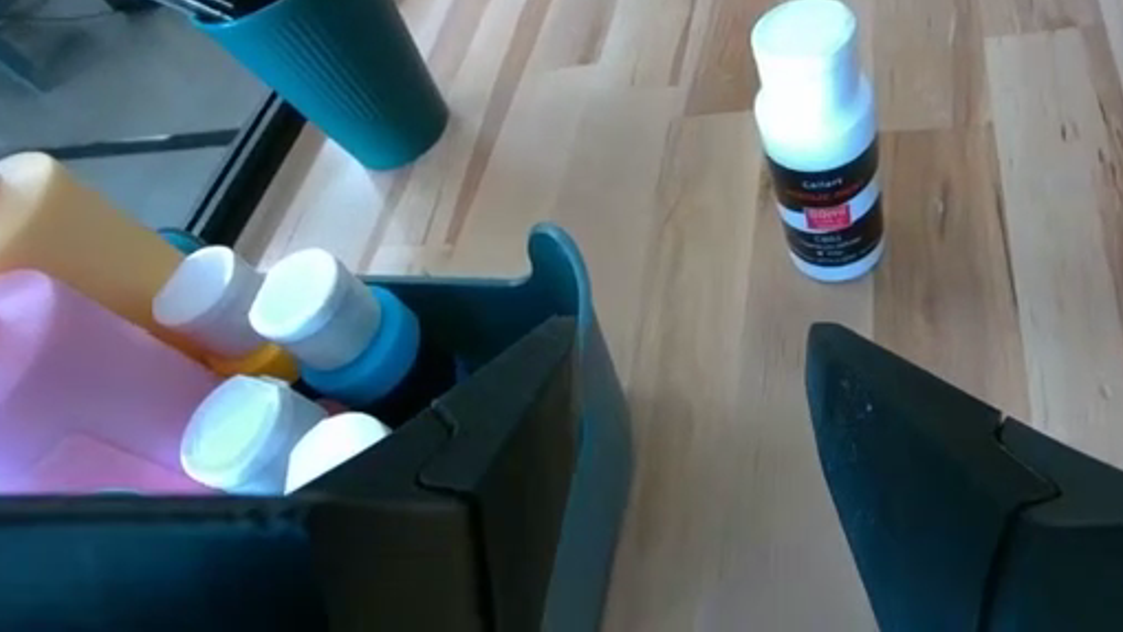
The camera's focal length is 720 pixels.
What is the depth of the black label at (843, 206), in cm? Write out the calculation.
Actual size ≈ 3.0 cm
Edges: (784, 218), (879, 200)
Size in pixels = √((879 − 784)² + (218 − 200)²) = 97 px
Distance from the camera = focal length × actual size ÷ size in pixels = 720 × 3.0 ÷ 97 = 22.3 cm
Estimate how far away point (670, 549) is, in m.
0.217
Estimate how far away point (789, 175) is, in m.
0.210
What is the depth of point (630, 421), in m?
0.240
